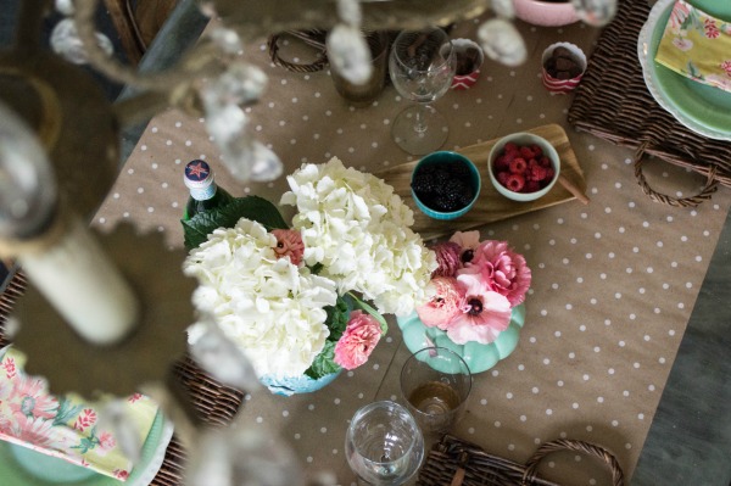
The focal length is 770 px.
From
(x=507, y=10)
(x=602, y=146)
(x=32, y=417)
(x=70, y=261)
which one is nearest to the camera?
(x=70, y=261)

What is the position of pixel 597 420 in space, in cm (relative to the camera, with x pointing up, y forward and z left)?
(-25, 107, -32)

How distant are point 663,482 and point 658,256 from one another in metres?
0.33

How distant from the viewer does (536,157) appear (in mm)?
1162

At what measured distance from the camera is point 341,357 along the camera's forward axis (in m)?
0.92

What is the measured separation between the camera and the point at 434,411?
1.06 m

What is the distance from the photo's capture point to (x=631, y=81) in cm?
123

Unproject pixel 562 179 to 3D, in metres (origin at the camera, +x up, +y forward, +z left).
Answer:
(0.10, 1.16, -0.30)

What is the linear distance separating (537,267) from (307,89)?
48 centimetres

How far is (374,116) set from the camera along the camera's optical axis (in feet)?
4.14

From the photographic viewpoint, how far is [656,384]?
109cm

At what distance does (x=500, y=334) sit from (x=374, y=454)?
9.4 inches

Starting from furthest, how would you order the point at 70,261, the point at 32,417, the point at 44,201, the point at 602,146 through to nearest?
the point at 602,146, the point at 32,417, the point at 70,261, the point at 44,201

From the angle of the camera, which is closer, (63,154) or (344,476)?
(63,154)

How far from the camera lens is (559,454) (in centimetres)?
105

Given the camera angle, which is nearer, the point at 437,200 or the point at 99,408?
the point at 99,408

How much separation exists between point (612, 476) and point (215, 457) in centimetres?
87

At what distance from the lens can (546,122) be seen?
1.25 metres

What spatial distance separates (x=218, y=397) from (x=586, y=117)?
2.31ft

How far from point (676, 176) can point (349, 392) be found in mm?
614

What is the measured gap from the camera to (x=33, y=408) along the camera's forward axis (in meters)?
1.03

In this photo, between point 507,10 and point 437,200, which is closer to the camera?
point 507,10

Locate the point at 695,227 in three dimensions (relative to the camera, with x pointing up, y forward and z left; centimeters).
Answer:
(2, 117, -50)
